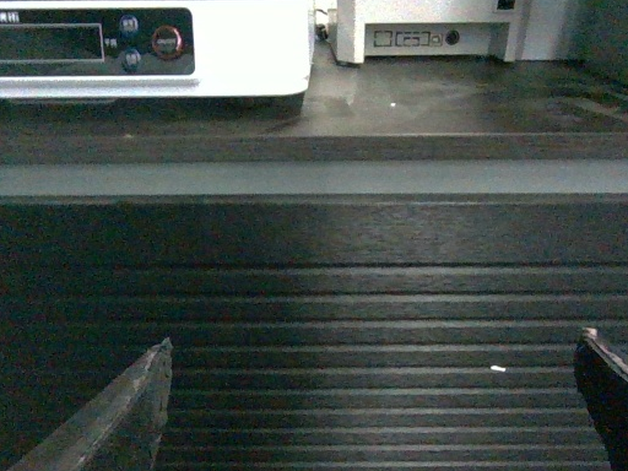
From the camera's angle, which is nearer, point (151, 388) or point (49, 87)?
point (151, 388)

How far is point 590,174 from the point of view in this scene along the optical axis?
1.039ft

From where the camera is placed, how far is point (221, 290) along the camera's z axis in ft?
1.093

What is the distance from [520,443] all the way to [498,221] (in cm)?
19.9

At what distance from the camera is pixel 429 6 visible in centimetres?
45.8

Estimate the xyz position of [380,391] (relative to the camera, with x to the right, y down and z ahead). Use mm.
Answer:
(45, 106, 329)

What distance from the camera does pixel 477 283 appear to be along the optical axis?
0.321 meters

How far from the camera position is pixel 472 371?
0.341 m

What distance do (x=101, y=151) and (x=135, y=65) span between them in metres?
0.059

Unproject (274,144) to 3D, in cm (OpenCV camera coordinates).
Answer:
(-2.4, -5.5, 29.8)

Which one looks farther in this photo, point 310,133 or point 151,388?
point 310,133

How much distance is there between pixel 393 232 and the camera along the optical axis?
0.995 feet

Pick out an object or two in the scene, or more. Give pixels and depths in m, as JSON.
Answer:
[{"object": "scale", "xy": [228, 44], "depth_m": 0.296}]

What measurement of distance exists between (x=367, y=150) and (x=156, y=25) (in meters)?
0.144

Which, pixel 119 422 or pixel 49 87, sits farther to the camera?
pixel 49 87

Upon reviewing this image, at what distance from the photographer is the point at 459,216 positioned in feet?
0.996

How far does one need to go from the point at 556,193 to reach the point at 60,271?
327mm

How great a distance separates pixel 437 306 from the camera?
310 mm
